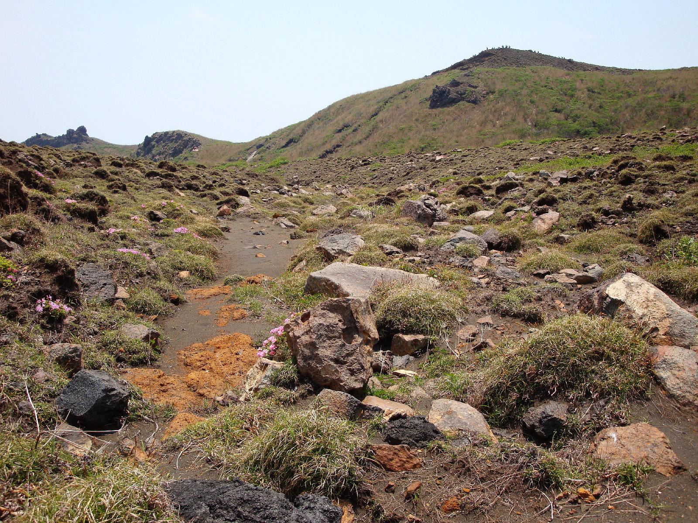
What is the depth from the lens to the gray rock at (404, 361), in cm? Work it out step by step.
Edges: (392, 360), (414, 358)
Real span across the line of sight ≈ 28.0 cm
Span in the image = √((414 − 392)² + (360 − 358)²) = 22 px
Focal length ≈ 390 px
Depth = focal length × real span ÷ span in the image = 390 × 28.0 ÷ 22 = 496.4 cm
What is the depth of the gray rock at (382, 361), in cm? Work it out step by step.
Edges: (381, 350), (381, 372)
Real span across the line of sight ≈ 27.1 cm
Span in the image = 372 − 350 = 22 px
Depth = focal length × real span ÷ span in the image = 390 × 27.1 ÷ 22 = 480.4 cm
